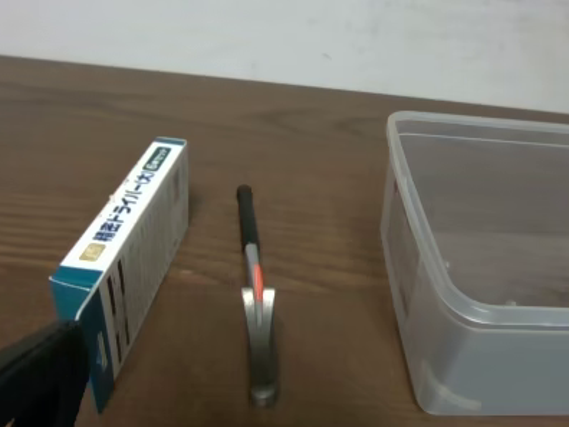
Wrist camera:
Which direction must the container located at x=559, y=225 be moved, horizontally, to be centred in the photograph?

left

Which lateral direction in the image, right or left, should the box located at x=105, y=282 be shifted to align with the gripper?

right

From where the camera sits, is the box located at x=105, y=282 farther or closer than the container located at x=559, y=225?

closer

